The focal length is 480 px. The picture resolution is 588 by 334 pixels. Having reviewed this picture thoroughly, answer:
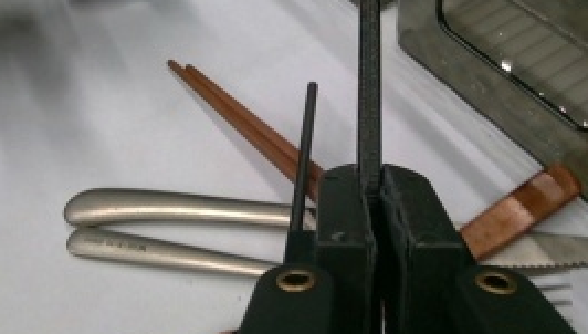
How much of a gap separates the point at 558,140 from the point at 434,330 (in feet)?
0.437

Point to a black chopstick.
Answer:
[365,47]

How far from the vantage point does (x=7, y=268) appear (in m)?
0.208

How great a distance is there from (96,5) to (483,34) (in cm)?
23.9

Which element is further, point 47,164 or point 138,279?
point 47,164

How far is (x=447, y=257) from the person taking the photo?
0.229 ft

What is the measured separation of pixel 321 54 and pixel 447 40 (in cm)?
7.1

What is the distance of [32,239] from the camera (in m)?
0.215

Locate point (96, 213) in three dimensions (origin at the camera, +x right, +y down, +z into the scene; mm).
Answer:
(-84, 20, 209)

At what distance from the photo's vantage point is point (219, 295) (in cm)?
18.3

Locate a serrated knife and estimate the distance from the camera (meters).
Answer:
(567, 255), 0.167 meters

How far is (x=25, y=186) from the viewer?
23.3 cm

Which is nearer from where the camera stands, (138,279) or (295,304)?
(295,304)

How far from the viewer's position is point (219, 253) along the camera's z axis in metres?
0.189

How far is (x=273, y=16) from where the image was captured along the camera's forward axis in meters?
0.280

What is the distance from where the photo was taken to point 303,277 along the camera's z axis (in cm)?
6.9

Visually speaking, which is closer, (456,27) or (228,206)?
(228,206)

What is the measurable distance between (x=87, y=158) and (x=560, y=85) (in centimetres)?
22.5

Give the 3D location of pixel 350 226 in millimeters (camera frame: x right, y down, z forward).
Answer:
(9, 10, 77)
